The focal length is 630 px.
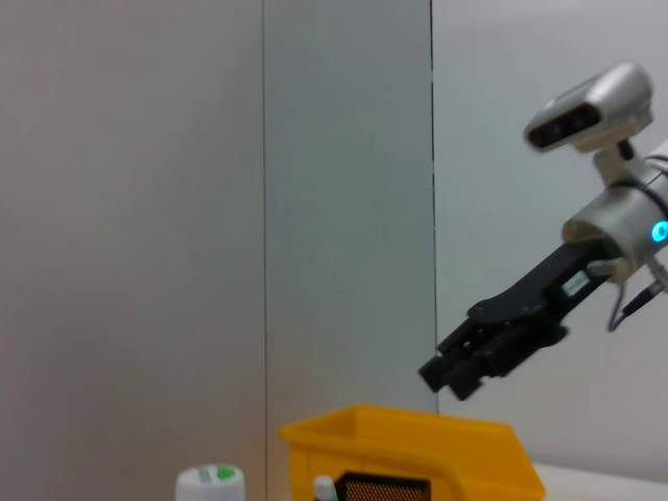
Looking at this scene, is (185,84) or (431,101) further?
(431,101)

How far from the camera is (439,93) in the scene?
102.5 cm

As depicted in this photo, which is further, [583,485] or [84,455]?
[583,485]

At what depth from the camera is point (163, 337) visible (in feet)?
1.898

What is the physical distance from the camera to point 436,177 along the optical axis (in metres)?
1.024

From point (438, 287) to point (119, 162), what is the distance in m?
0.608

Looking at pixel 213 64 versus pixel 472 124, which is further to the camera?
pixel 472 124

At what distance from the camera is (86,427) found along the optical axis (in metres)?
0.515

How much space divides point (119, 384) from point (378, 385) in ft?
1.385

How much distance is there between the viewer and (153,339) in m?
0.570

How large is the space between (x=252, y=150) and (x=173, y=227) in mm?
140

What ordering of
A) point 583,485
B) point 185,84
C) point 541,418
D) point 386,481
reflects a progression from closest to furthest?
point 386,481, point 185,84, point 583,485, point 541,418

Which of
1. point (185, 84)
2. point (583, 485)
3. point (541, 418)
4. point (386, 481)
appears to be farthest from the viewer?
point (541, 418)

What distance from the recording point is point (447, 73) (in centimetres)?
101.9

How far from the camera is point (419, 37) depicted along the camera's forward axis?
3.291 ft

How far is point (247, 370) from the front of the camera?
667 millimetres

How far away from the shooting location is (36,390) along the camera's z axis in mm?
482

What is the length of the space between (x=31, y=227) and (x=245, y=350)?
0.258m

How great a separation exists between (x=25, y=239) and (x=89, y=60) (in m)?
0.159

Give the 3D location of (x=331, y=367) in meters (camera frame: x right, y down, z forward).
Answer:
(0.006, 0.142, 0.787)

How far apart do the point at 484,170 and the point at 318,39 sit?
0.347 m

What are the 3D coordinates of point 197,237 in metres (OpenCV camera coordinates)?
(-0.125, -0.015, 0.615)

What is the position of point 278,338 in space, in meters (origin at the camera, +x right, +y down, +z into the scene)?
(-0.054, 0.095, 0.708)
